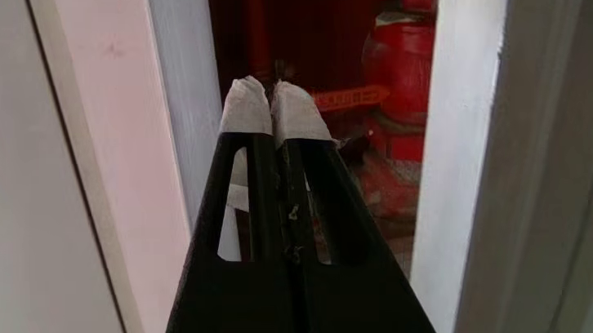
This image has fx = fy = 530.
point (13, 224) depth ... 61.2 centimetres
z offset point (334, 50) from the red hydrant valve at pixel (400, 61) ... 9.8 centimetres
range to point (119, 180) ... 58.6 centimetres
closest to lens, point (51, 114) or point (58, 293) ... point (51, 114)
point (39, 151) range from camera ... 57.4 centimetres
